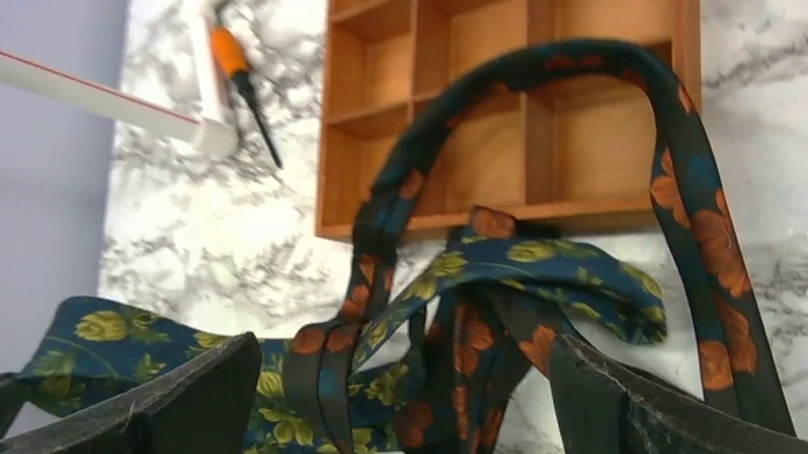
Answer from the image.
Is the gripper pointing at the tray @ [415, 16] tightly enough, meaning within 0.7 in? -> no
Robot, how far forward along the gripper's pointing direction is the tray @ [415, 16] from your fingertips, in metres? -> 0.298
